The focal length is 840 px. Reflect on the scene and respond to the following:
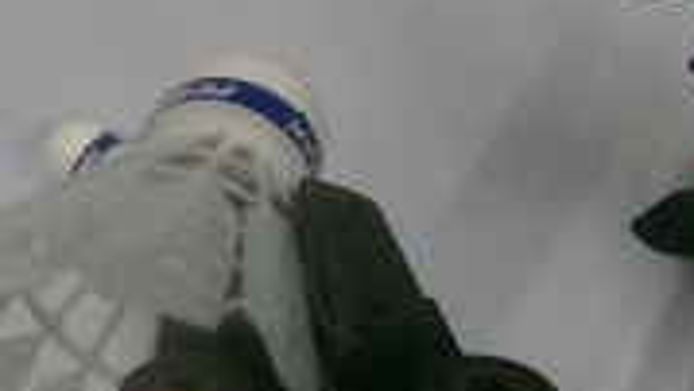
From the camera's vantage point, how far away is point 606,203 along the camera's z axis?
1.260 ft

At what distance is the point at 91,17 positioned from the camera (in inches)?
11.94

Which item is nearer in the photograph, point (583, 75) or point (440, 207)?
point (440, 207)

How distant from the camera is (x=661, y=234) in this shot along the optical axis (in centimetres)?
25.0

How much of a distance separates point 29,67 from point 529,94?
21.8 cm

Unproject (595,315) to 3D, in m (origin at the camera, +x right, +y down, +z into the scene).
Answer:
(0.096, 0.048, 0.355)

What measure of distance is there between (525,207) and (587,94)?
0.253ft

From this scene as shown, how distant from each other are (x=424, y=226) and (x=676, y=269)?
123 millimetres

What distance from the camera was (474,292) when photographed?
13.07 inches

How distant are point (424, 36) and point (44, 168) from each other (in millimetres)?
182

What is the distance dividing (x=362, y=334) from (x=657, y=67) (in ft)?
1.293

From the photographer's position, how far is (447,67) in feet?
1.231

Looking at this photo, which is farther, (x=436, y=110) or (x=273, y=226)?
(x=436, y=110)

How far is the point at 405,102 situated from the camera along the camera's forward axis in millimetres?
356

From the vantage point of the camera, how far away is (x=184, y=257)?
0.303ft

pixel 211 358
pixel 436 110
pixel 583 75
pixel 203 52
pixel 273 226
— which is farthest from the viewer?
pixel 583 75

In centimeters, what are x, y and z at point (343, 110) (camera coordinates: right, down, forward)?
(-0.3, -3.4, 33.9)

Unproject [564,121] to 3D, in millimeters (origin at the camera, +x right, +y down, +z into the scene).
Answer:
(93, -33, 393)

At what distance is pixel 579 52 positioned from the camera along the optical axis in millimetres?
418

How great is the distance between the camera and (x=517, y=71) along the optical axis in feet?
1.291

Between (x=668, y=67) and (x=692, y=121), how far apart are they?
1.17 inches

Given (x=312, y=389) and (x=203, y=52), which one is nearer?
(x=312, y=389)

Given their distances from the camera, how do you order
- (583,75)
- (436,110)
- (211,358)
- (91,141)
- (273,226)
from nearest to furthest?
(211,358)
(273,226)
(91,141)
(436,110)
(583,75)
